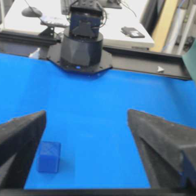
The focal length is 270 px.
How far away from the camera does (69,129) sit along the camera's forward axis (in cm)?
57.2

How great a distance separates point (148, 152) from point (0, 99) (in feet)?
1.771

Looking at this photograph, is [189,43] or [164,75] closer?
[164,75]

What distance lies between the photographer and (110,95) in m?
0.702

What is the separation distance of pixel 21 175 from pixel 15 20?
1.092 m

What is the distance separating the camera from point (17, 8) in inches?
48.65

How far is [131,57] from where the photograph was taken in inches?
35.82

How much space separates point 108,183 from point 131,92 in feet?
1.018

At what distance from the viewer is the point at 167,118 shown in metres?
0.663

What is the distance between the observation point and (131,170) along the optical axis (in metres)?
0.513

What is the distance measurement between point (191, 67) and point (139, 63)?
16.9 cm

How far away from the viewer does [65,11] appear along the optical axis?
4.377 feet

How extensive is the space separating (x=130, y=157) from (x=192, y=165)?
0.473 metres

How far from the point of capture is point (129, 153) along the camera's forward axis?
54.8 centimetres

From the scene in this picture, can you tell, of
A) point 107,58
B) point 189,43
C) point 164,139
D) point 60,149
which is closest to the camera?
point 164,139

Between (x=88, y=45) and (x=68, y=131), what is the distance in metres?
0.283

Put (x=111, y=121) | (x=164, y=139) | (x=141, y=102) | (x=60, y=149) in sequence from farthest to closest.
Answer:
(x=141, y=102) → (x=111, y=121) → (x=60, y=149) → (x=164, y=139)

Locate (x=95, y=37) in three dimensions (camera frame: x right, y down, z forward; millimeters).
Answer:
(-8, -174, 764)

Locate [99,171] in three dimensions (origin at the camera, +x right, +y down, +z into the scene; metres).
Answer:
(0.003, 0.137, 0.497)

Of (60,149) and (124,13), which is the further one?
(124,13)

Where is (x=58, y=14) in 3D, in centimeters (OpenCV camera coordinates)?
(-19.1, -40.5, 129.1)

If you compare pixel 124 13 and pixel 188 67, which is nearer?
pixel 188 67

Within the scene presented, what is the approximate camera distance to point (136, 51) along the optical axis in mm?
924
